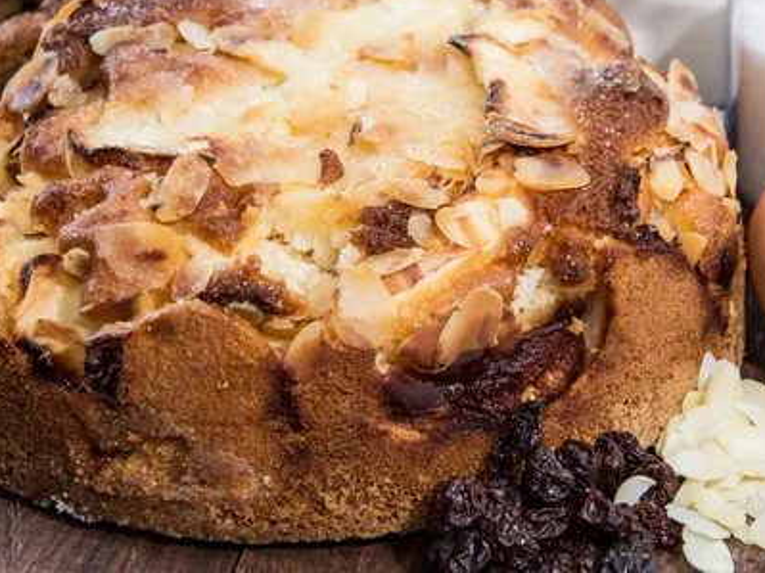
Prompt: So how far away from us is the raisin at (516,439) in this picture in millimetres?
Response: roughly 450 mm

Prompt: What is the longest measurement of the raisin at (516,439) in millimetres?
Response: roughly 17 mm

